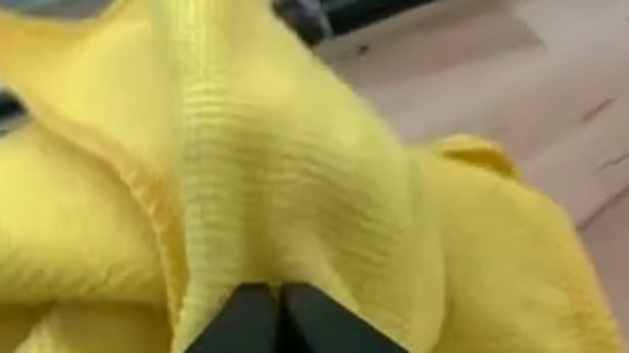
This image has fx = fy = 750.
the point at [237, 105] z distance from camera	11.3 cm.
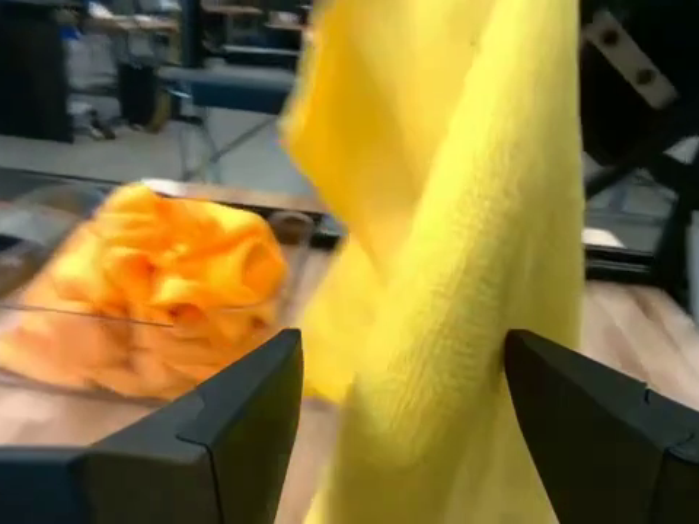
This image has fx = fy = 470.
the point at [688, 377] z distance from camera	43.3 cm.
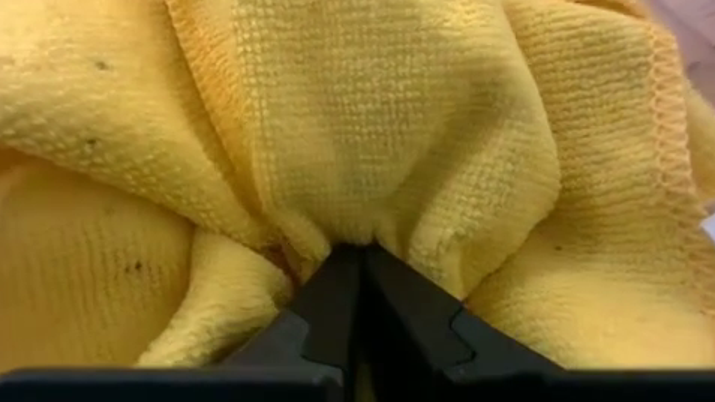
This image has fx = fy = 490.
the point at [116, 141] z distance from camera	7.7 cm.
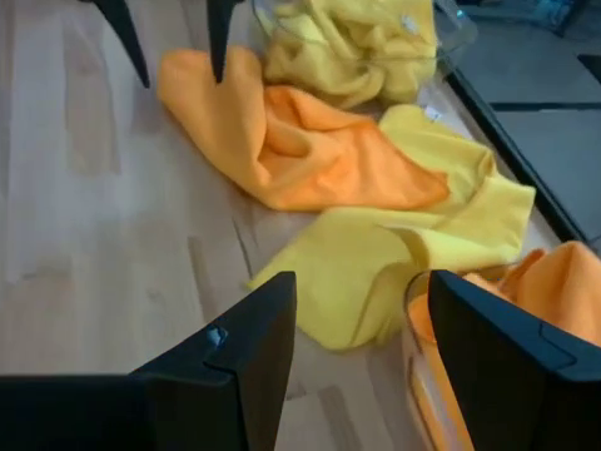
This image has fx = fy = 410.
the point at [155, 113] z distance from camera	43.7 cm.
